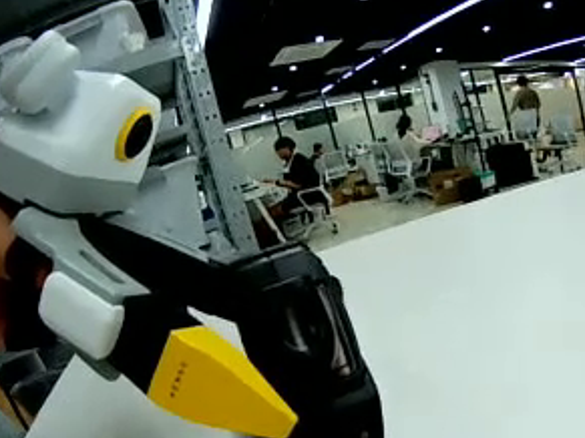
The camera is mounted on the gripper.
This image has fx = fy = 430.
1. How far is it from pixel x=214, y=111 over to pixel x=17, y=234 in cm? Leave out the unit.
86.6
2. How far is it from pixel x=555, y=197 over to pixel x=85, y=113 in cm? Leave out the unit.
57.8
3. How far is it from pixel x=499, y=296 over to pixel x=539, y=388 in cm? Leave out the unit.
11.6
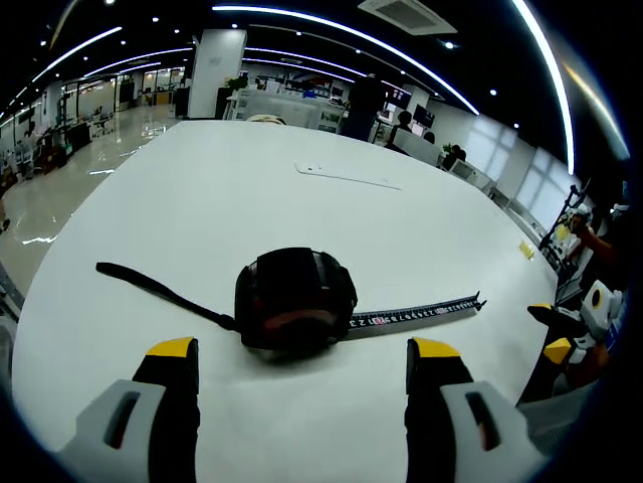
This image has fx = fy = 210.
4. How far is it from pixel x=351, y=365 over to pixel x=306, y=191 in cm? Leave out the unit.
30.9
5. How far is it from pixel x=228, y=400 over to pixel x=388, y=369 in cm? Leave out the unit.
14.2
6. How far is it from pixel x=335, y=395 over to pixel x=334, y=128 in cm? Leave out the unit.
335.3
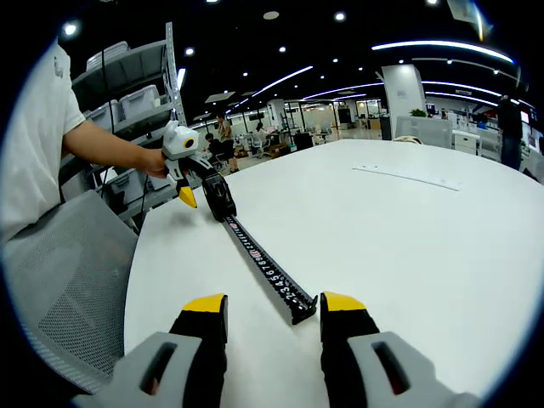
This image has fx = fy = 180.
7. How far is it from pixel x=348, y=301 over to pixel x=311, y=293 in cm? Leave out the unit.
7.3
8. How far is it from pixel x=242, y=212 over to pixel x=304, y=224 in cm? Leave out the unit.
14.2
9. How far is it from pixel x=341, y=197 over to pixel x=405, y=267 in cm? Leave out the unit.
19.4
